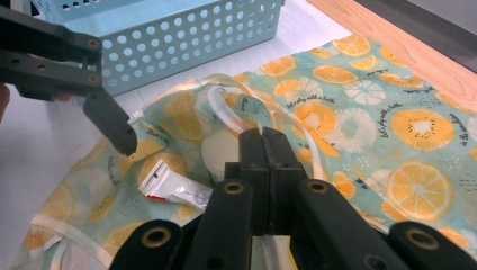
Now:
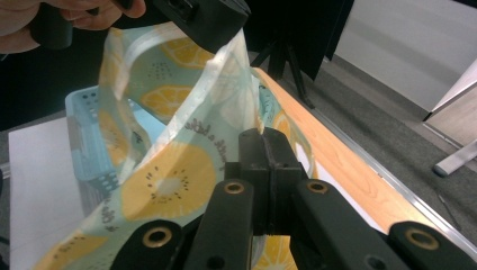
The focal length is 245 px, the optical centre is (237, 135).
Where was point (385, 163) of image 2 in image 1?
hidden
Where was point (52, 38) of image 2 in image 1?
out of view
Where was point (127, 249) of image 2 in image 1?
on the gripper
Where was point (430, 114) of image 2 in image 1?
out of view
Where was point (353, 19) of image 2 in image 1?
out of view
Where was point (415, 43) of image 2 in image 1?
out of view
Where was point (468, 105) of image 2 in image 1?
out of view
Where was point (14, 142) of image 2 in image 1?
out of view
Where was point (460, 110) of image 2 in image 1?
out of view
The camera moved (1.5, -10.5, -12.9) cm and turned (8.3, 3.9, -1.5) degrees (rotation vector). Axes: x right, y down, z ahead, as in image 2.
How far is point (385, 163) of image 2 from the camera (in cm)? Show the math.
Match in image 1: hidden, so can't triangulate
Depth ≈ 127.6 cm
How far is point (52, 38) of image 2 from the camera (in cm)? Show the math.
Match in image 1: out of view, so can't triangulate
Depth ≈ 16.9 cm
